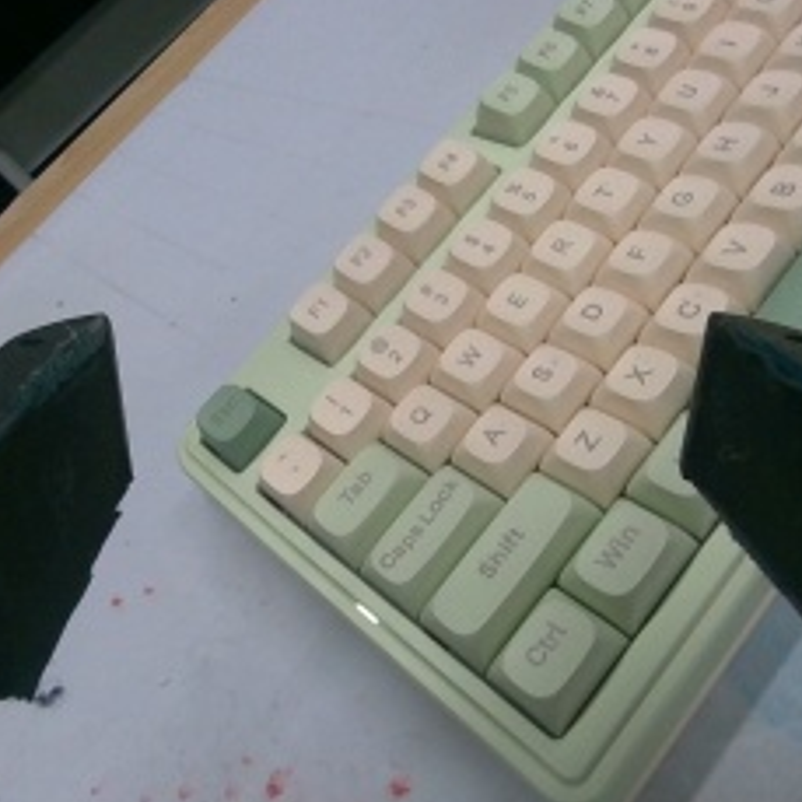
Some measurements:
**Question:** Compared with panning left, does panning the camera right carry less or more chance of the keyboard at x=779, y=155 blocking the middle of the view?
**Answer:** more

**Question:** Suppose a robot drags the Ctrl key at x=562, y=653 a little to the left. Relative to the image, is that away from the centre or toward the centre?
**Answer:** toward the centre

